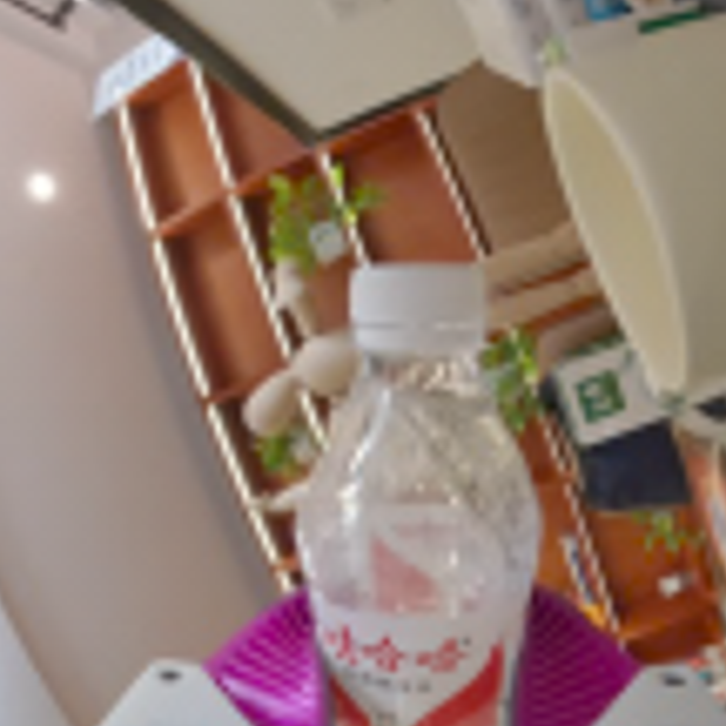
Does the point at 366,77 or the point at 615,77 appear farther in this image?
the point at 366,77

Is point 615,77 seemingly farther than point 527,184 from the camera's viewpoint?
No

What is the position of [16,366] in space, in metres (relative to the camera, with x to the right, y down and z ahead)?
(-1.192, 0.019, 1.761)

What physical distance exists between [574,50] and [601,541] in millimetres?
2542

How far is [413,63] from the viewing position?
107.1cm

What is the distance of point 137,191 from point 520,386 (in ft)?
6.281

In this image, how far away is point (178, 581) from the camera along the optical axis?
84.12 inches

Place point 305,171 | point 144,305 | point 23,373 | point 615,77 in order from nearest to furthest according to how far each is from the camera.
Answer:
point 615,77
point 23,373
point 305,171
point 144,305

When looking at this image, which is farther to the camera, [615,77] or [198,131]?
[198,131]

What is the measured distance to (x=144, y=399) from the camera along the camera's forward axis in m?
2.371

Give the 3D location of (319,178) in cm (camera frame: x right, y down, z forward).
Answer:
(-18.8, -75.4, 232.8)

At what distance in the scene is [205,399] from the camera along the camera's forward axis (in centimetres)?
250.6

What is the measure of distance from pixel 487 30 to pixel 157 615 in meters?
2.163

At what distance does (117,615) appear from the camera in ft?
5.833

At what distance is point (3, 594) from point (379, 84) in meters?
1.683

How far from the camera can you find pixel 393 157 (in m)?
2.378

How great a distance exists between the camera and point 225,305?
2.676 meters

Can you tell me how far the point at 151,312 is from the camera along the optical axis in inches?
102.58

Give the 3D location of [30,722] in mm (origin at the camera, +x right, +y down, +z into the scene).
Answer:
(-940, 979, 1165)

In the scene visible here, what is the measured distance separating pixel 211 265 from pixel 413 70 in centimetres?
177.3

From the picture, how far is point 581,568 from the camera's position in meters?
2.340

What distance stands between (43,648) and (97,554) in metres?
0.443

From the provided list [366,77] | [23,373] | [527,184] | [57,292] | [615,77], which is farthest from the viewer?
[57,292]
